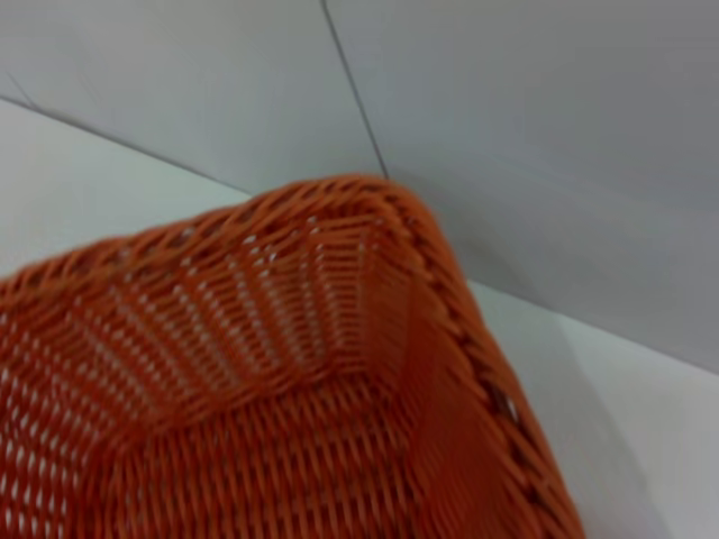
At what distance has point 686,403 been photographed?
11.13 inches

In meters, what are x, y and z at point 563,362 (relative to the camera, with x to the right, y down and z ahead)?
(0.088, 0.041, 0.307)

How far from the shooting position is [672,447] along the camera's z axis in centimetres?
27.3

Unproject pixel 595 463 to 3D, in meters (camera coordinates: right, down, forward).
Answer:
(0.092, 0.078, 0.277)

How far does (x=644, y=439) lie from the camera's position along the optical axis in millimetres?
278

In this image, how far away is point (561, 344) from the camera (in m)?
0.313

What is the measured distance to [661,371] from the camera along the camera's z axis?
0.295 metres

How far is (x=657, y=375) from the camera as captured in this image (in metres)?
0.293

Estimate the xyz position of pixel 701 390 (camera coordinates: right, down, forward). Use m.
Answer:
(0.139, 0.049, 0.285)

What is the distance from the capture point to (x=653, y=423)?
28.1 cm

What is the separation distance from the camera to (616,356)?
303 mm

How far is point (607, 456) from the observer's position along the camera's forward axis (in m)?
0.278
